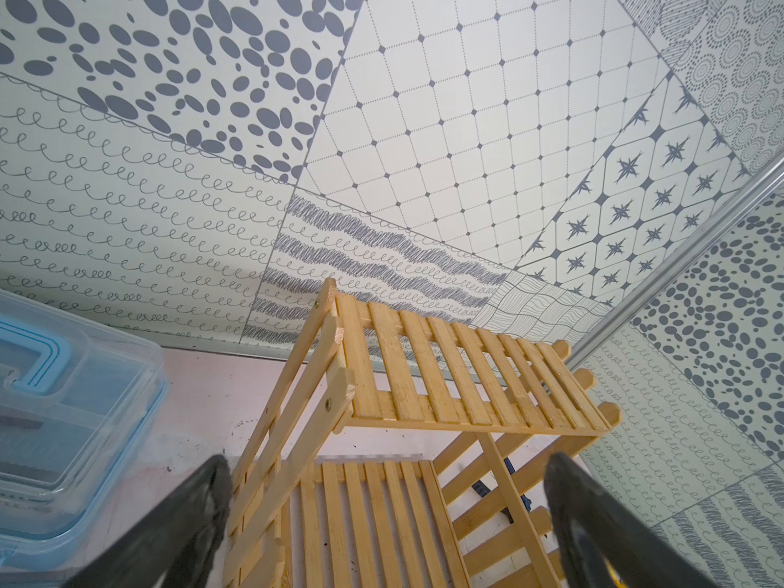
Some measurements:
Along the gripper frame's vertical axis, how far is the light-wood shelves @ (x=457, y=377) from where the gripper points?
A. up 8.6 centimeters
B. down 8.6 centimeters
B
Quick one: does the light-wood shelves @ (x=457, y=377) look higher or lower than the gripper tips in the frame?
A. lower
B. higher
B
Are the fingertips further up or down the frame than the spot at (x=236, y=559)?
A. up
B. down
A
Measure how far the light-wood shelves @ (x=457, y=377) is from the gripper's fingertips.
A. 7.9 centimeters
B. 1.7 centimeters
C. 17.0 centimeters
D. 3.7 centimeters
C
